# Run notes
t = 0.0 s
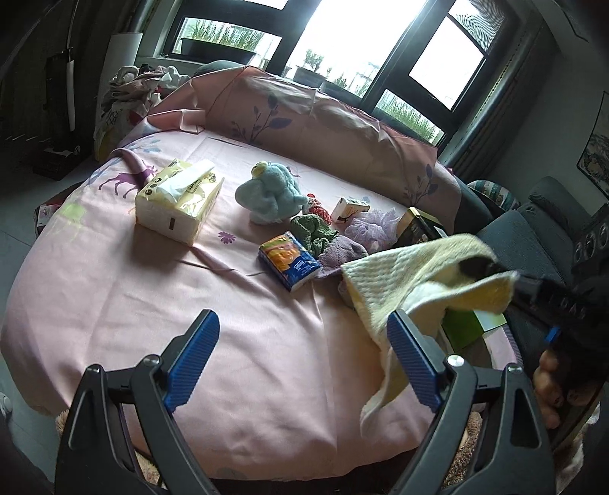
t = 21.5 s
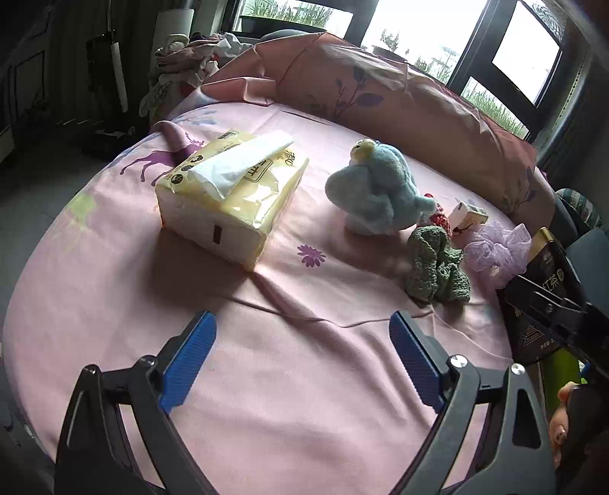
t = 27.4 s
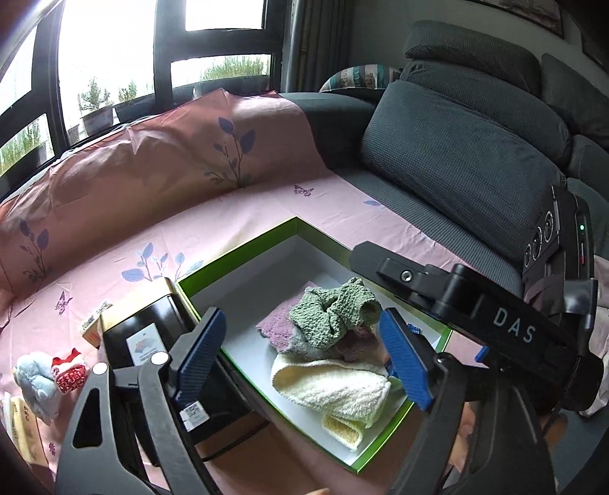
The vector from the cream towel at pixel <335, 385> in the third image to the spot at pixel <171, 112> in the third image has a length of 62.7 cm.
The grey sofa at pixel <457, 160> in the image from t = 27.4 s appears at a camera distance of 49.6 cm.
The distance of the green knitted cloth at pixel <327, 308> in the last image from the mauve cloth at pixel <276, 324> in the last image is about 5.4 cm.
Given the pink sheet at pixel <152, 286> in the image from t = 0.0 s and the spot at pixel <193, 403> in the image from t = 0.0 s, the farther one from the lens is the pink sheet at pixel <152, 286> in the image from t = 0.0 s.
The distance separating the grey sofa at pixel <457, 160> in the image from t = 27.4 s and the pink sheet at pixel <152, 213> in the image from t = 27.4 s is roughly 76.7 cm.
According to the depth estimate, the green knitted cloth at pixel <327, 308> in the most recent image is 22.5 cm from the camera.
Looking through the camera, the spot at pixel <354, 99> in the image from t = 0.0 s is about 118.1 cm away.
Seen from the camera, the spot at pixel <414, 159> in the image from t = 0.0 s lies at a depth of 72.1 cm.
